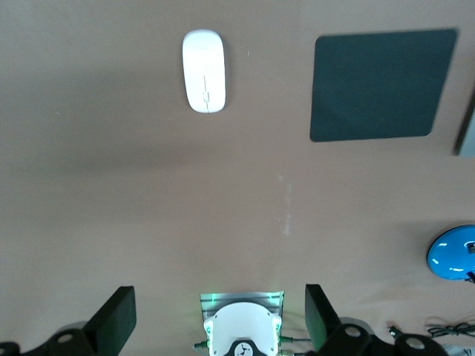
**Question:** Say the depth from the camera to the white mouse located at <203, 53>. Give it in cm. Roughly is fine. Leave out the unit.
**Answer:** 40

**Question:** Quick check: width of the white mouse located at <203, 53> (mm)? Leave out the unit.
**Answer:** 57

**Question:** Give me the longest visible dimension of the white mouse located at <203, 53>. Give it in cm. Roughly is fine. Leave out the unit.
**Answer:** 11

